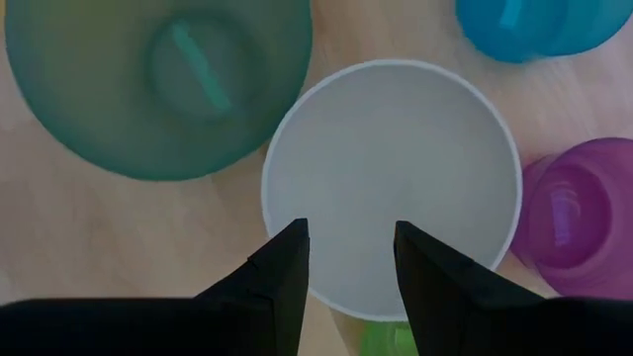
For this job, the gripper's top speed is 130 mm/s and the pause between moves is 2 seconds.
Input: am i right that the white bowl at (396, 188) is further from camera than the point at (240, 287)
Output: yep
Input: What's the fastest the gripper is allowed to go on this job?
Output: The gripper's top speed is 130 mm/s.
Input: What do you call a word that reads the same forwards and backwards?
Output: It is called a palindrome.
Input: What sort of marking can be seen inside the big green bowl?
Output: A lighter green streak
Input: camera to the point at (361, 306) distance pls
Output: about 7.5 in
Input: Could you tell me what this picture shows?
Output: A black gripper is held over a white round dish, with a green bowl, a blue container, a purple cup and a bright green item around it on a pale surface.
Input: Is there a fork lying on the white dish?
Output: No, there isn't.
